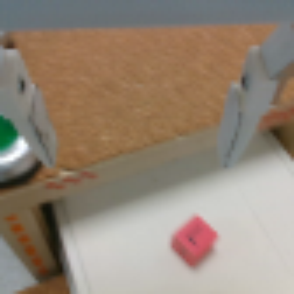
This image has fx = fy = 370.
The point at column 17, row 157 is 1.2 in above the table.
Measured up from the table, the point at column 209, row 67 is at 0.0 in.
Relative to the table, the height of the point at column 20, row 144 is 1.3 in.
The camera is 11.5 in above the table.
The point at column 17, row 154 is 1.2 in above the table.
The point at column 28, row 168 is 0.6 in above the table.
